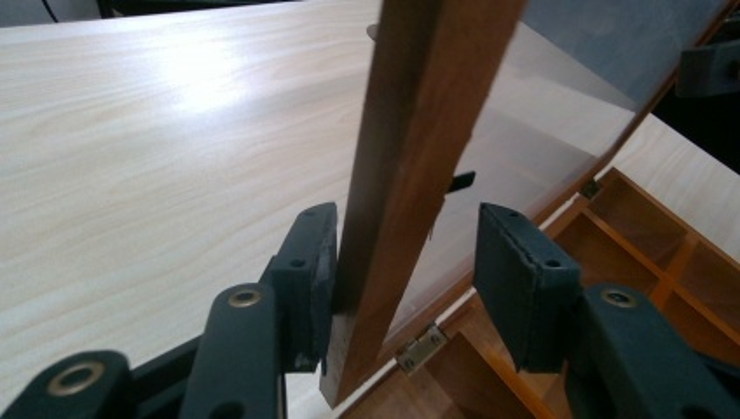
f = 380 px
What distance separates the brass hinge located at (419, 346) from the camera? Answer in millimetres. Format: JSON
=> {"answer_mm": 158}
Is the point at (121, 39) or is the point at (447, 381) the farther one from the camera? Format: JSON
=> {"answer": "point at (121, 39)"}
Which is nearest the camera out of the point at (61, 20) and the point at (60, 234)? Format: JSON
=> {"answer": "point at (60, 234)"}
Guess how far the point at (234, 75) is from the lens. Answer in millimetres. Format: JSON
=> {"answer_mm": 308}
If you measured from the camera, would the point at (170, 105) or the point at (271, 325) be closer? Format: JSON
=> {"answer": "point at (271, 325)"}
